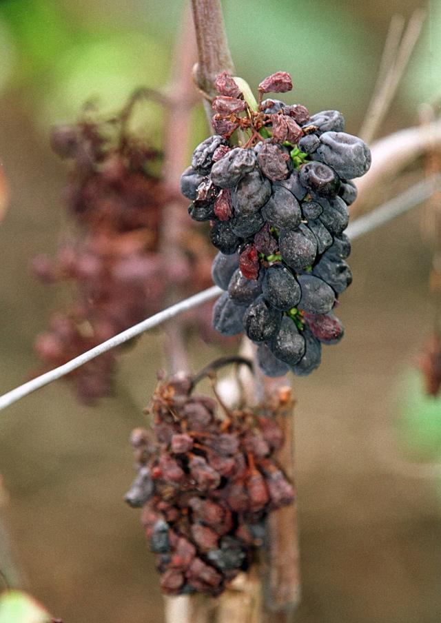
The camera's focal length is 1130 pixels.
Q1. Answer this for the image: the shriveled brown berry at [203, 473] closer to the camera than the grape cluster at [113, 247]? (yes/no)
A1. yes

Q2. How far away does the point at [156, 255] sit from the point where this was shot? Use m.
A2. The point at [156, 255] sits about 0.57 metres away.

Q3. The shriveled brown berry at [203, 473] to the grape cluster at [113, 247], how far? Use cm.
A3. Looks like 20 centimetres.

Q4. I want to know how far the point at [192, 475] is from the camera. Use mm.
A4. The point at [192, 475] sits about 387 millimetres away.

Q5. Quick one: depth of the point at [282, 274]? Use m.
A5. Depth: 0.33 metres.

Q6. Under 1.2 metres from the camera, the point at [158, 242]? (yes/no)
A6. yes

